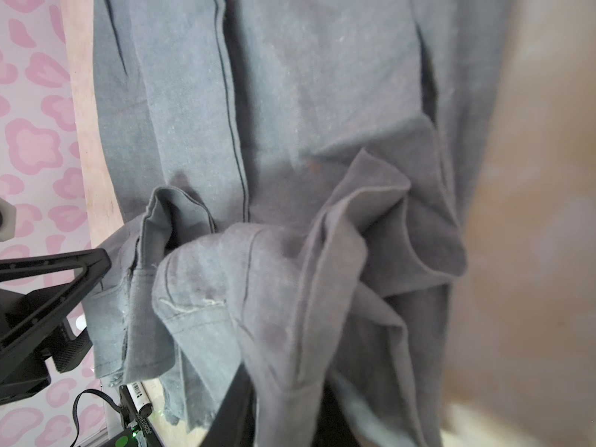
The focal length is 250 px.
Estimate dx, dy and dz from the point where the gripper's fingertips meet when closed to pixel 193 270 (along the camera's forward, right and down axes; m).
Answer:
(0.007, -0.034, -0.032)

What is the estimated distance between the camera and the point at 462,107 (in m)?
0.076

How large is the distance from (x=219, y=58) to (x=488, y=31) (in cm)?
9.3

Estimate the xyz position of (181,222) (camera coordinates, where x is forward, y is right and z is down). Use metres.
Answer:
(0.154, -0.075, -0.001)

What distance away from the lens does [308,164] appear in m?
0.093

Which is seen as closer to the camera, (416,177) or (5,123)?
(416,177)

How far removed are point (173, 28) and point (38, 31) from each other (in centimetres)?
54.1

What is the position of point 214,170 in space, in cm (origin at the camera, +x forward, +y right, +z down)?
(12.7, -4.4, -2.5)

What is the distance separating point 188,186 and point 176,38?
6.9cm

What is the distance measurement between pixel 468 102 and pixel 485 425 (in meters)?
0.096

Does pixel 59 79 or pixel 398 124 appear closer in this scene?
pixel 398 124

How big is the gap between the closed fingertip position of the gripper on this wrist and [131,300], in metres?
0.100

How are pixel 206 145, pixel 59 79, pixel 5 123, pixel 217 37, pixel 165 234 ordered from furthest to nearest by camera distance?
1. pixel 59 79
2. pixel 5 123
3. pixel 165 234
4. pixel 206 145
5. pixel 217 37

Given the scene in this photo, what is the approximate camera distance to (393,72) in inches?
2.98

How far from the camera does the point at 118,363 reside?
0.170m

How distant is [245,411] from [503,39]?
114 mm

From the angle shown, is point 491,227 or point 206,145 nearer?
point 491,227

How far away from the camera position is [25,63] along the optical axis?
1.304 feet

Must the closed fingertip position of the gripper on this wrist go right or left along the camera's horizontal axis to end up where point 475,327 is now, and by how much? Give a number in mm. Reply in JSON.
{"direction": "right", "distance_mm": 66}

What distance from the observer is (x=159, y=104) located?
5.37 inches

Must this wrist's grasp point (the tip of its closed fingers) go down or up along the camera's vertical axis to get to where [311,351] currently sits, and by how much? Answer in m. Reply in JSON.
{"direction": "up", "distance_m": 0.023}

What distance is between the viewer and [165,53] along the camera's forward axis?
125 millimetres

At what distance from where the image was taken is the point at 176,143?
138mm

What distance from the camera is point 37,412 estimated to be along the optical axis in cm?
47.7

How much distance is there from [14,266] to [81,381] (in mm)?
609

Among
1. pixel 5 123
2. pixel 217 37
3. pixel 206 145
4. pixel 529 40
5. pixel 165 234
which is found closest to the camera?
pixel 529 40

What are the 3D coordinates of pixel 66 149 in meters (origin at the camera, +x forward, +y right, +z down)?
(0.458, -0.461, -0.137)
